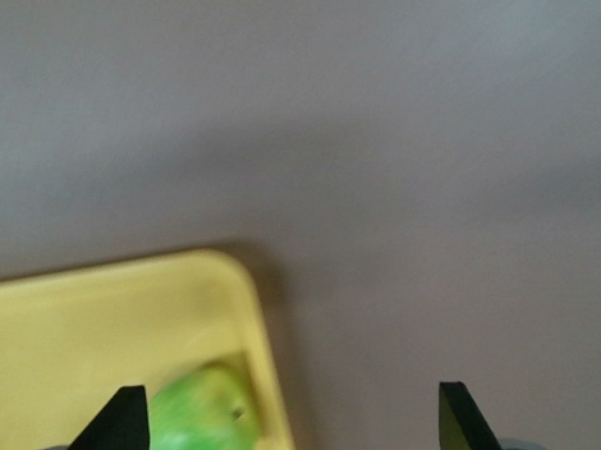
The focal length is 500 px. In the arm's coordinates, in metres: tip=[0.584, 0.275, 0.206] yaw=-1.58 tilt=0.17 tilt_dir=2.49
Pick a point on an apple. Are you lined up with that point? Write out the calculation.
Apple: at (202, 426)
Going straight down, the gripper lands at: (337, 223)
Gap right in the image ≈ -0.089 m
Gap up in the image ≈ -0.126 m
Image right, in the arm's axes = (cos(yaw), sin(yaw)) = (cos(-1.58), sin(-1.58)) = (-0.009, -1.000)
Image up, in the arm's axes = (-sin(yaw), cos(yaw)) = (1.000, -0.009)
Move = gap right × image right + gap up × image up = -0.089 × (-0.009, -1.000) + (-0.126) × (1.000, -0.009) = (-0.125, 0.090) m
New position = tip + move = (0.584, 0.275) + (-0.125, 0.090) = (0.459, 0.365) m
Distance to move = √((-0.125)² + 0.090²) = 0.154 m
Lined up (within 0.02 m)? 0.154 ≥ 0.02, so no
